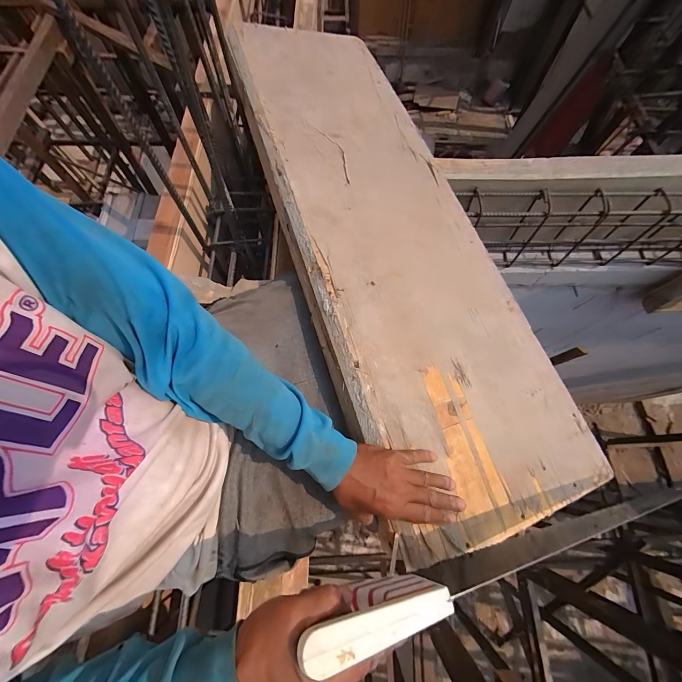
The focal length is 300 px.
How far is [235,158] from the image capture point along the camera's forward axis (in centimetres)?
81.2

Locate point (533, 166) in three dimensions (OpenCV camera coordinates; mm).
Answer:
(499, -453, 790)

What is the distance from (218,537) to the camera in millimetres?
389

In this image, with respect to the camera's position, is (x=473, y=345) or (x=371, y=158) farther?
(x=371, y=158)

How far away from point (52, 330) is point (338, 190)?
50.5 cm

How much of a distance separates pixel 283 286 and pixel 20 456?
40.8 centimetres

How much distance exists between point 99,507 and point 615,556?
259.6cm

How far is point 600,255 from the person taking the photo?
101.2 cm

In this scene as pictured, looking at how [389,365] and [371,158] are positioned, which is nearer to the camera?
[389,365]

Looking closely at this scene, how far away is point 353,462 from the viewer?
1.223 feet

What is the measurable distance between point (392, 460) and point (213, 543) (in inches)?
10.05

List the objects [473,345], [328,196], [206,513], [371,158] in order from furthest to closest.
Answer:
[371,158] > [328,196] > [473,345] > [206,513]

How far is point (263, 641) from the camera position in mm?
236

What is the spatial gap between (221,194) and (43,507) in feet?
2.458

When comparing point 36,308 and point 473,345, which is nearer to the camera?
point 36,308

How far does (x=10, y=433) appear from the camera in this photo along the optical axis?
0.618ft

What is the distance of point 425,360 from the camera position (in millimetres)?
474

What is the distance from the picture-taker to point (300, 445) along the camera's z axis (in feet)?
1.121

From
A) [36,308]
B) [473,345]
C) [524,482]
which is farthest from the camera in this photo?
[473,345]

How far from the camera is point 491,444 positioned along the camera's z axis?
0.444 meters

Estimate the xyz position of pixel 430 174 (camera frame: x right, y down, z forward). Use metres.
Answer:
(0.197, -0.366, 0.670)

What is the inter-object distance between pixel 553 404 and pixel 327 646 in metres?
0.464

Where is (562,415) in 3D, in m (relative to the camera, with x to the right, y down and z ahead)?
(0.358, 0.120, 0.492)
